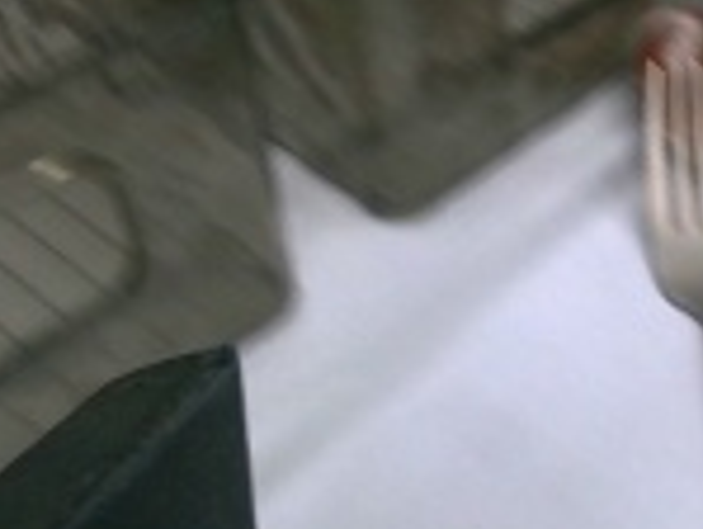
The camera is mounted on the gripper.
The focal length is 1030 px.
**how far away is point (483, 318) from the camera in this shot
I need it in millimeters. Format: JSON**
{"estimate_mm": 225}

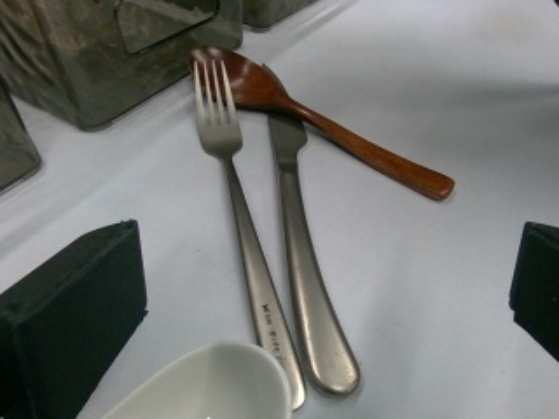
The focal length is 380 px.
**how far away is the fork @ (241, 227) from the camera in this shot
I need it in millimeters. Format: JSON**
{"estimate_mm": 174}

